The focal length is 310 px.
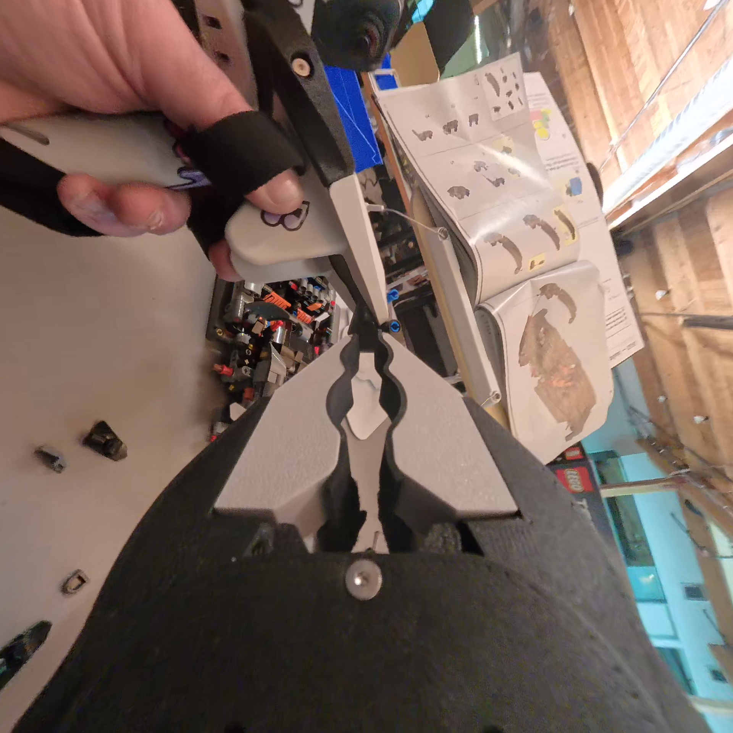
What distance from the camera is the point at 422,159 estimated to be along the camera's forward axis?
341 mm

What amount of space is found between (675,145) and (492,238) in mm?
4019

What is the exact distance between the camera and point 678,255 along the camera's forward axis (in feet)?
14.355

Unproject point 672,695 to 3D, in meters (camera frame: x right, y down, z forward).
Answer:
(0.042, 0.045, 0.042)

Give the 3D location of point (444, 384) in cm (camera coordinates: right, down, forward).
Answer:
(2.6, 0.6, 10.0)

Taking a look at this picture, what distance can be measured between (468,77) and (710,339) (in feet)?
19.005

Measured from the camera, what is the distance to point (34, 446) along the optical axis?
14.6cm

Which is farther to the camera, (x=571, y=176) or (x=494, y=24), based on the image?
(x=494, y=24)

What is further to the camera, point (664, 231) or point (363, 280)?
point (664, 231)

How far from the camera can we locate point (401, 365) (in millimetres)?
108

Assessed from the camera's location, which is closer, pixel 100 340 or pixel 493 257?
pixel 100 340

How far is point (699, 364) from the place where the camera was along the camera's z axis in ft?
14.342

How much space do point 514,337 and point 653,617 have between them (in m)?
7.287

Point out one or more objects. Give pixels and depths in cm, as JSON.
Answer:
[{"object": "model", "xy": [273, 329], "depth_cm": 24.8}, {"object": "open instruction booklet", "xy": [515, 218], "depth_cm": 35.8}]

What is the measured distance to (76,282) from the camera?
17.9 centimetres

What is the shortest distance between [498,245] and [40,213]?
357 mm

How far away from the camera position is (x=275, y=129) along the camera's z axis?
4.30 inches

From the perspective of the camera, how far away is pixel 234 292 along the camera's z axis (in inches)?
9.62
